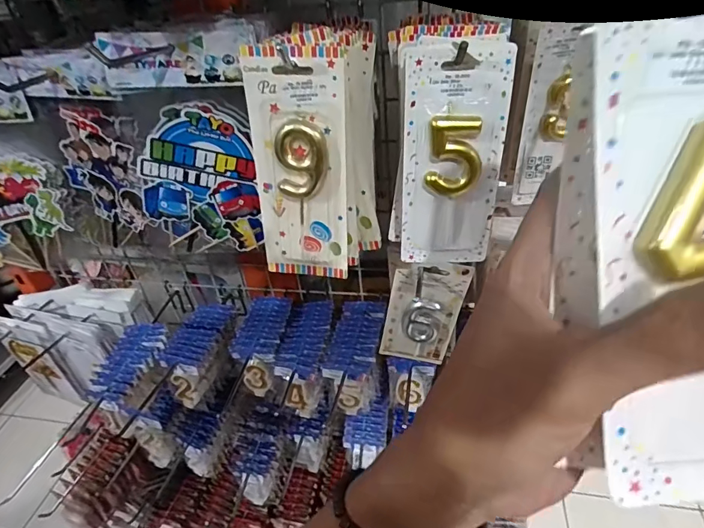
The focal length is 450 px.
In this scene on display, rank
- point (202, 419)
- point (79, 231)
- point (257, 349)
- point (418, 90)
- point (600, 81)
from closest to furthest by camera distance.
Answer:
1. point (600, 81)
2. point (418, 90)
3. point (79, 231)
4. point (257, 349)
5. point (202, 419)

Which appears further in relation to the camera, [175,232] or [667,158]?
[175,232]

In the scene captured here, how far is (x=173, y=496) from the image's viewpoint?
2.781ft

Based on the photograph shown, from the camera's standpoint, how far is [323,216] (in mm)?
356

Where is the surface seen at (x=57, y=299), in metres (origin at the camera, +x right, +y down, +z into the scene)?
(-0.513, 0.062, 0.779)

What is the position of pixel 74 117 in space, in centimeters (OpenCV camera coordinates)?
(-25.2, -13.3, 40.6)

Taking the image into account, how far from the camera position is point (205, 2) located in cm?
49.4

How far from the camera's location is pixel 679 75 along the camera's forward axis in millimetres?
136

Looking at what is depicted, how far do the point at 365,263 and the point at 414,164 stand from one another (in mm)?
372

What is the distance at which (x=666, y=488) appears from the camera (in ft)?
0.471

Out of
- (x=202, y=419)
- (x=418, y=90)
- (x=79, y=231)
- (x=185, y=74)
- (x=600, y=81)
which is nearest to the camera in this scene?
(x=600, y=81)

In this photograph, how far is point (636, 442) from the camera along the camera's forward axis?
0.144 meters

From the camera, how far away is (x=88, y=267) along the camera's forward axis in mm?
781

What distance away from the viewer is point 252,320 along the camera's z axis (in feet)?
2.176

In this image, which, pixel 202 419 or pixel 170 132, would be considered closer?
pixel 170 132

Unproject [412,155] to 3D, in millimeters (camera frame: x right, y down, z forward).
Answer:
(42, -77, 314)

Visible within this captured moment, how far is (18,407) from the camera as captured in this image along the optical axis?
1756mm

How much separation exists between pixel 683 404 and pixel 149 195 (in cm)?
41.5

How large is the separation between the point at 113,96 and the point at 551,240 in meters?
0.363

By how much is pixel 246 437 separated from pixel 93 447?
0.320 metres

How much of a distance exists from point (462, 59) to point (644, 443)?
224 millimetres

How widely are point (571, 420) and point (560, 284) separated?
56 mm

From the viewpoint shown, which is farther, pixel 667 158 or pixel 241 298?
pixel 241 298
